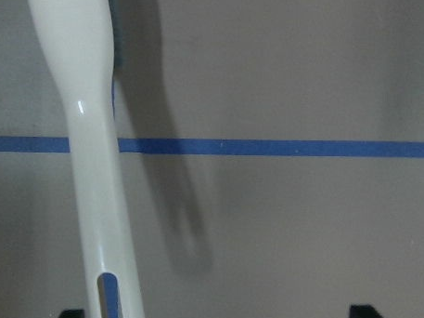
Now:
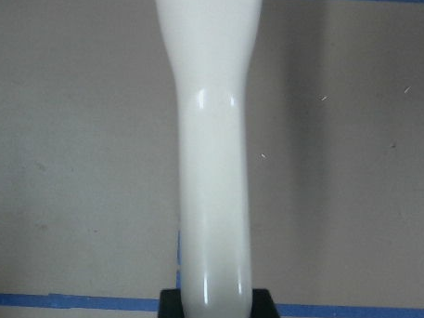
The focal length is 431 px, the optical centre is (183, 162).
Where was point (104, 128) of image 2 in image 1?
out of view
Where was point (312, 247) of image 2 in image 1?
[266, 66]
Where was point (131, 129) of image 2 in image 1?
out of view
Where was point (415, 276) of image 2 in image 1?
[396, 100]
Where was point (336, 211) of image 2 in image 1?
[296, 17]
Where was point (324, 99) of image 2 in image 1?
out of view
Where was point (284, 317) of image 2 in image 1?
[234, 156]
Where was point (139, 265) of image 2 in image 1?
[52, 94]
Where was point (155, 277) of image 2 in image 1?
hidden
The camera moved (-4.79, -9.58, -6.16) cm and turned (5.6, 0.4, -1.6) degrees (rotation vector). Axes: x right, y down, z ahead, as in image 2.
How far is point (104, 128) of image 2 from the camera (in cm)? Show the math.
In image 1: out of view, so can't triangulate
Depth ≈ 31.8 cm
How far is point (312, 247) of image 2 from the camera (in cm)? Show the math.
In image 1: (266, 66)
Lens distortion: small
With the camera's turn undone = (266, 66) rotated by (-5.6, -0.4, 1.6) degrees = (264, 112)
Disparity in y = 112 − 247 = -135 px
Pixels from centre = 112 − 162 = -50 px
Depth = (focal length × move down − pixels from centre × move ahead) ÷ disparity = (431 × (-9.58) − (-50) × (-6.16)) ÷ (-135) = (-4128.98 − 308) ÷ (-135) = -4436.98 ÷ (-135) = 32.9 cm
